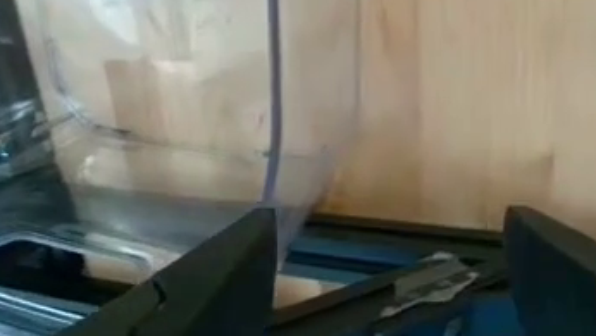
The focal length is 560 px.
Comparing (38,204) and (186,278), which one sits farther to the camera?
(38,204)

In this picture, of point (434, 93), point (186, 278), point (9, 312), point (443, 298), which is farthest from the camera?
point (9, 312)

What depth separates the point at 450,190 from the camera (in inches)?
8.11

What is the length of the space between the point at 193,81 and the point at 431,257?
11.9cm

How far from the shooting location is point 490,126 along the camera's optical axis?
19.0 cm

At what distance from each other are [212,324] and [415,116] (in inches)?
5.64

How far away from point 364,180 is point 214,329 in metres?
0.151

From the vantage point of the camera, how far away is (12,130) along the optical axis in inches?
11.17

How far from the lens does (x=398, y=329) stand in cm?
16.5

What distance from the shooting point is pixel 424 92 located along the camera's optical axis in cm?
19.6

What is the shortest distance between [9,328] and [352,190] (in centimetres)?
14.1

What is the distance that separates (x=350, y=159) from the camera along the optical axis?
21.9 cm

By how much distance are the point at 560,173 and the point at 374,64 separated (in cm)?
7.5

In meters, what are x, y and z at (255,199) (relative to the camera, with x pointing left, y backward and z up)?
(0.018, -0.246, -0.013)

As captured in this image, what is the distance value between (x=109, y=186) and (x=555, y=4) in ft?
0.704

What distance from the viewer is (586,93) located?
172mm

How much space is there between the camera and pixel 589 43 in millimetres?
166

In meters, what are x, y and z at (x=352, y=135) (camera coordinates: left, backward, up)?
(-0.021, -0.214, 0.013)

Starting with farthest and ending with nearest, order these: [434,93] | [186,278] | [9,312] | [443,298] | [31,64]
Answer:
[31,64], [9,312], [434,93], [443,298], [186,278]

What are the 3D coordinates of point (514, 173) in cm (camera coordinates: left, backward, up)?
(-7.7, -19.3, -0.2)

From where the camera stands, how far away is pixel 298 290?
23.5 cm

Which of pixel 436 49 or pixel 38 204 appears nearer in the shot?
pixel 436 49
